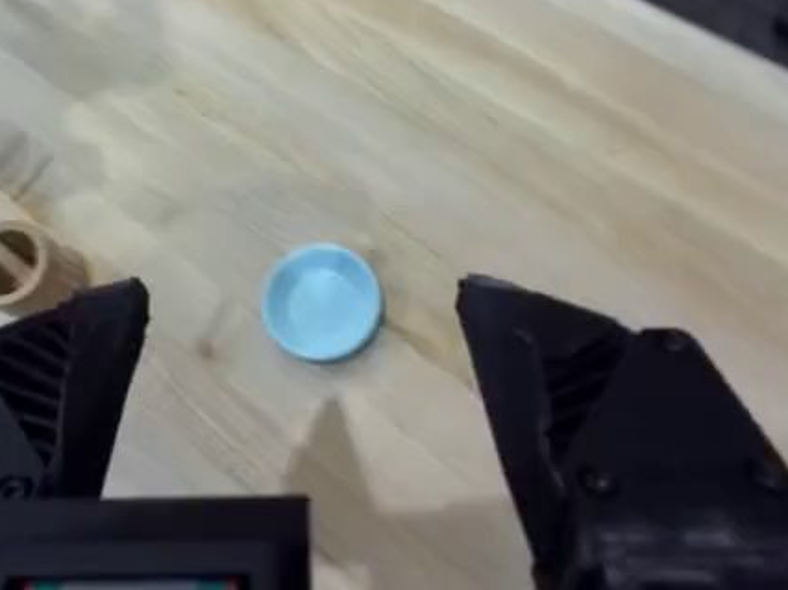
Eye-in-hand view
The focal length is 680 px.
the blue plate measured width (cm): 8.1
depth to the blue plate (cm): 45.3
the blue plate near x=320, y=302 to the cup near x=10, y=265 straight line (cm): 21.0
